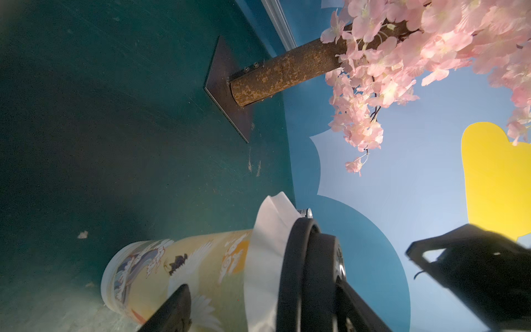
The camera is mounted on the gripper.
Q: Is the dark base plate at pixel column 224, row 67 right of the gripper or left of it?
A: left
Q: What's the forward offset of the dark base plate from the fingertips along the tool axis in centimeters? Number only.
A: 32.6
Q: Is moving up or moving down in the wrist cam view what aims the gripper at the dark base plate?
A: up
